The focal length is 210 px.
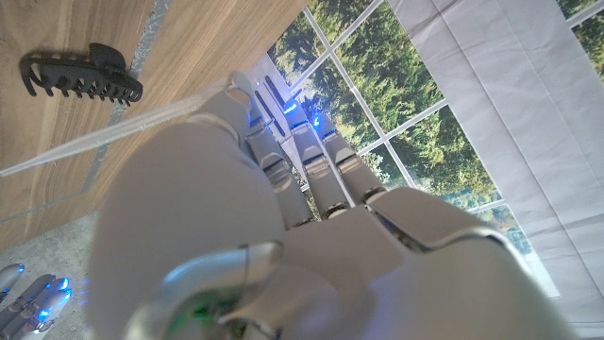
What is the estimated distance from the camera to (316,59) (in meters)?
0.438

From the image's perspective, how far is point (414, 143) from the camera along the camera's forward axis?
0.410m

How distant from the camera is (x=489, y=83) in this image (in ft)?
1.101

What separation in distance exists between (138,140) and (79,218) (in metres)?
0.433

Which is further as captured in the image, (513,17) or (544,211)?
(544,211)

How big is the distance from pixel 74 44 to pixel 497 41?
539mm

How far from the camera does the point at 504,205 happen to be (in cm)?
37.8

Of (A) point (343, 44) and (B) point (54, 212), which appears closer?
(A) point (343, 44)

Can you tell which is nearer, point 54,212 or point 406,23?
point 406,23

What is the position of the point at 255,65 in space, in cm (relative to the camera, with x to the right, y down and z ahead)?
(-9.8, -23.4, 49.5)

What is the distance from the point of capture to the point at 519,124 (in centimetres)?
33.5

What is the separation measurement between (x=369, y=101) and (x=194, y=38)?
318 mm

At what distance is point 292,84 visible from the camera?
18.78 inches

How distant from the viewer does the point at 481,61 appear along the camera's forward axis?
1.087ft

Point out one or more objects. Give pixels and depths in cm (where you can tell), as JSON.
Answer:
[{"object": "pipette", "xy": [113, 132]}, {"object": "clip", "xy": [82, 75], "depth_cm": 21.7}]

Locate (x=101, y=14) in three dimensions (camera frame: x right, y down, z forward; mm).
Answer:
(-191, -143, 206)

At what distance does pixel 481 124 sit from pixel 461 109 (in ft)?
0.127

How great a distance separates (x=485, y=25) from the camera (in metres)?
0.317
